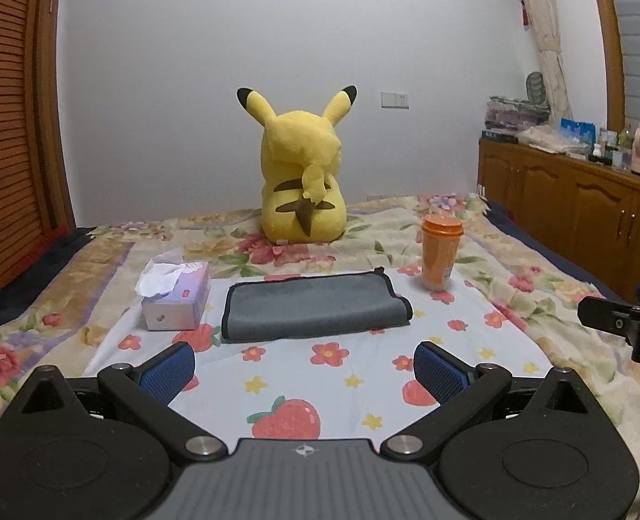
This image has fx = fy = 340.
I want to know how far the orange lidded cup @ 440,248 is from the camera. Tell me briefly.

60.5 centimeters, roughly.

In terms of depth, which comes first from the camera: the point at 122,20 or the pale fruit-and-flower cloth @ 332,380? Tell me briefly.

The pale fruit-and-flower cloth @ 332,380 is closest.

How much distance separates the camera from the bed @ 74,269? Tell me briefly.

The camera is 69.5 centimeters from the bed @ 74,269.

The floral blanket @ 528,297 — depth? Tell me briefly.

Maybe 63.2 centimeters.

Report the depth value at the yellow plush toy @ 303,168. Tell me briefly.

The yellow plush toy @ 303,168 sits about 84.9 centimeters away.

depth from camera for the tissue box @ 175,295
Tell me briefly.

Depth: 51.0 centimeters.

